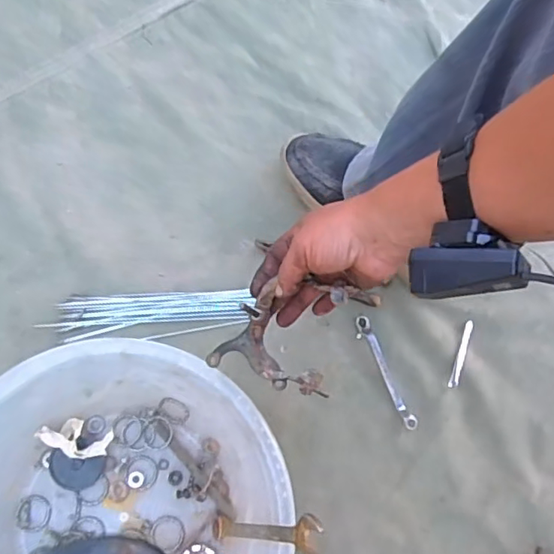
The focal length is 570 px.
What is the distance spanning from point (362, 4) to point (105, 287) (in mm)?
529

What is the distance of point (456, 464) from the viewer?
0.64 m

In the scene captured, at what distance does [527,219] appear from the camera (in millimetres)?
332

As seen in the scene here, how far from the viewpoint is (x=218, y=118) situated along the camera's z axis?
75.8 cm

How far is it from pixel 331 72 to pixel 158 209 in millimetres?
298

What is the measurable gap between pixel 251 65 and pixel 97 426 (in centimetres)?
50.4

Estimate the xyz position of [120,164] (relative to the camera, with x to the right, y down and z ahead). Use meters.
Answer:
(-0.202, -0.146, 0.731)

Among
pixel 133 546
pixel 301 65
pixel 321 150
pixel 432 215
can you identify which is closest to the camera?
pixel 133 546

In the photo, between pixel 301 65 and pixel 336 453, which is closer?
pixel 336 453

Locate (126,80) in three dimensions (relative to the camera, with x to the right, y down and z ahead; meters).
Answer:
(-0.202, -0.264, 0.761)

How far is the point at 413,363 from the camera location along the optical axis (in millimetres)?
671

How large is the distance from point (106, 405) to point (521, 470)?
0.47 metres

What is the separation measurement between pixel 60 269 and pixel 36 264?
2.9 centimetres

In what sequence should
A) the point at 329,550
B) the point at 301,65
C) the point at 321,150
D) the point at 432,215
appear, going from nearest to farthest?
the point at 432,215 → the point at 329,550 → the point at 321,150 → the point at 301,65

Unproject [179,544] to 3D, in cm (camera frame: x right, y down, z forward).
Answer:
(-10.5, 28.6, 60.4)

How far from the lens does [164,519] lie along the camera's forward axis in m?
0.61

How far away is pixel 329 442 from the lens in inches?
25.75

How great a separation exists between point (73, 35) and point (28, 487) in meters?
0.57

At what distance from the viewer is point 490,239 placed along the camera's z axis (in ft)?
1.14

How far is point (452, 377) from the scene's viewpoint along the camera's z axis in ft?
2.18

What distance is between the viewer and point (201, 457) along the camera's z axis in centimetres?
63.0

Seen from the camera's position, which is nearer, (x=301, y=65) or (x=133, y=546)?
(x=133, y=546)
